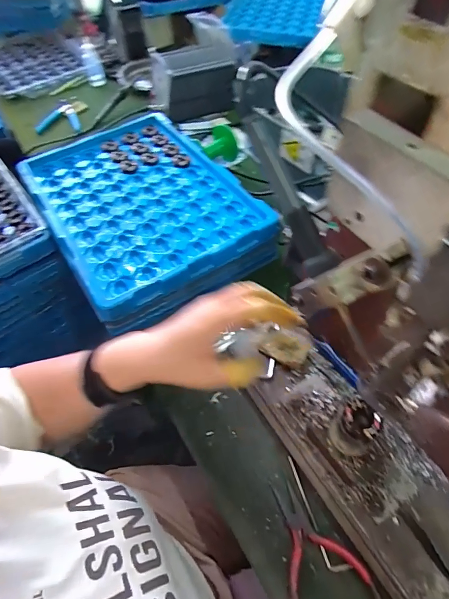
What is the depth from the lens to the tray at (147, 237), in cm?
57.9
